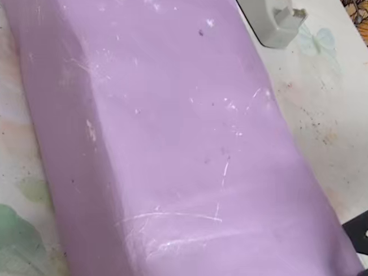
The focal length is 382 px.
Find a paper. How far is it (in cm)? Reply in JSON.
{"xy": [171, 173], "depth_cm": 17.5}
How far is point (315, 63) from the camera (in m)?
0.498
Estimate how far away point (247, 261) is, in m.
0.177
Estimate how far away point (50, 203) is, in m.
0.220
